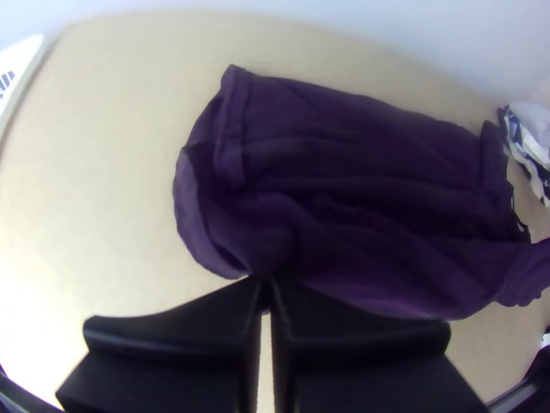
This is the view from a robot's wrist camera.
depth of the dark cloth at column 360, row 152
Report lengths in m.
approx. 0.250 m
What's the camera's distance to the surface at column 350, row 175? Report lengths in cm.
approx. 23.1 cm
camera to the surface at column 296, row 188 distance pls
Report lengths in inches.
approx. 8.1 in
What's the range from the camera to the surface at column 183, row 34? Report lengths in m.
approx. 0.288 m
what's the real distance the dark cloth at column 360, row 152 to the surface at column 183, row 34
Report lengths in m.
approx. 0.278 m
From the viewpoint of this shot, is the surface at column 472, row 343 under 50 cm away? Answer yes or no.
yes
